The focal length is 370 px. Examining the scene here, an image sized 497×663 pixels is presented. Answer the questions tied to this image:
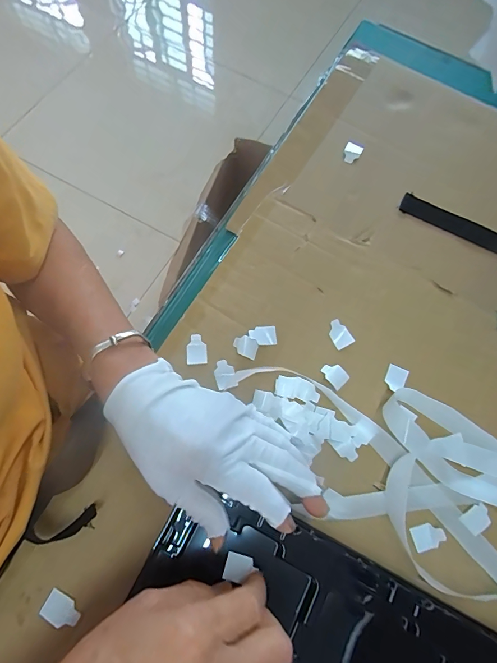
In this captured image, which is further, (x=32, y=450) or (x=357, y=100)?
(x=357, y=100)

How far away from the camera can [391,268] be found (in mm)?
363

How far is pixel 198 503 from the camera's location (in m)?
0.25

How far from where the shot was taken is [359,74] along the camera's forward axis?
45.0 cm

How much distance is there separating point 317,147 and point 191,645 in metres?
0.44

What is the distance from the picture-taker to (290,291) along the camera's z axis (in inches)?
13.98

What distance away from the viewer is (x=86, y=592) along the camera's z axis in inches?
10.67

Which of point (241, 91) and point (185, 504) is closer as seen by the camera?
point (185, 504)

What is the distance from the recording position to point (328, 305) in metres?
0.35

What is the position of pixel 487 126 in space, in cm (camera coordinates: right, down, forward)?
(27.7, -23.8, 42.4)

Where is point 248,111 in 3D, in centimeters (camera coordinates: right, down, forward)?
(-0.1, -105.0, 174.3)

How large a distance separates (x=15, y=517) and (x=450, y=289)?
408 mm

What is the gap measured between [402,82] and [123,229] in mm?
1042

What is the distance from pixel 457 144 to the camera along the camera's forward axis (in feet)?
1.40

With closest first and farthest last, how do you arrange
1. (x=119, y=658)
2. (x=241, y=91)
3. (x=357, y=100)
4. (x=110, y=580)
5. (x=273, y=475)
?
(x=119, y=658), (x=273, y=475), (x=110, y=580), (x=357, y=100), (x=241, y=91)

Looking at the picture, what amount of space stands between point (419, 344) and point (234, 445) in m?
0.20

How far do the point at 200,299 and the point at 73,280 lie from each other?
0.11 meters

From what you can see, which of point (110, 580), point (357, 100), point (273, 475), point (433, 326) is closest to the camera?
point (273, 475)

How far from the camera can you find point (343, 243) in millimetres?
369

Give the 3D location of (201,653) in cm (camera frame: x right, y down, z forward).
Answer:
(-2.4, 16.3, 18.5)

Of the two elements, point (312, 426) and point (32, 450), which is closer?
point (32, 450)

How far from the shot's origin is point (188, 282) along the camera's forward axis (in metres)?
0.36

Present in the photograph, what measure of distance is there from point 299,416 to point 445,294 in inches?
7.36
